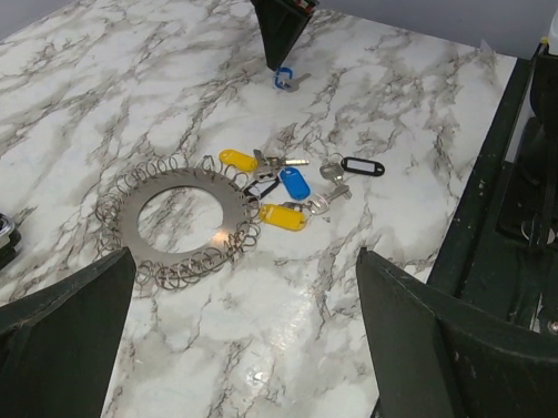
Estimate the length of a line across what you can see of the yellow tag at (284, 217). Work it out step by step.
True size ≈ 4.8 cm
Edge pixels: (260, 211), (306, 223)
Size in pixels = √((306 − 260)² + (223 − 211)²) = 48 px
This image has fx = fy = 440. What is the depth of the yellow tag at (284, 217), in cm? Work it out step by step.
Distance from the camera = focal length × true size ÷ size in pixels = 440 × 4.8 ÷ 48 = 44.0 cm
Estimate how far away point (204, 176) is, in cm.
47.3
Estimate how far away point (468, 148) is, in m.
0.502
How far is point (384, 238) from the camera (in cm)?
42.0
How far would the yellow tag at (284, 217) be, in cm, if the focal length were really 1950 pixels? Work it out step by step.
Distance from the camera = focal length × true size ÷ size in pixels = 1950 × 4.8 ÷ 48 = 195.0 cm
